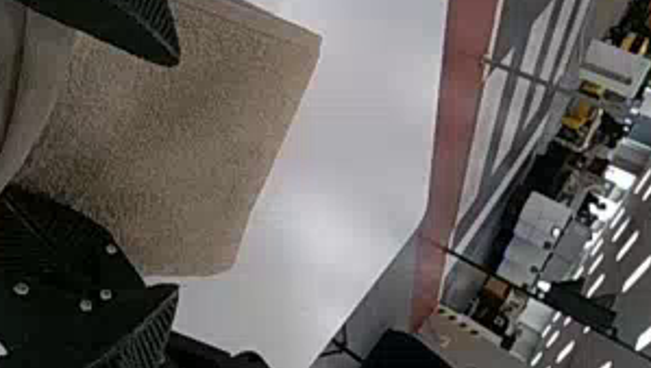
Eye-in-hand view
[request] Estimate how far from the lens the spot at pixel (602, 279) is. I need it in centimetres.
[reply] approximately 723.0 centimetres
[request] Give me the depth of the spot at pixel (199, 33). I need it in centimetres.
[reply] approximately 24.0 centimetres
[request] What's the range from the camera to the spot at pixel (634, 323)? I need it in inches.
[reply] approximately 216.9 inches
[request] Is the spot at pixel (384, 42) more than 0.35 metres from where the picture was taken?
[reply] yes
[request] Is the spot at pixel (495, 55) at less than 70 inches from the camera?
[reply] no
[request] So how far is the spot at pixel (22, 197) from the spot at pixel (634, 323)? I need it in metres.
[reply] approximately 6.802 metres
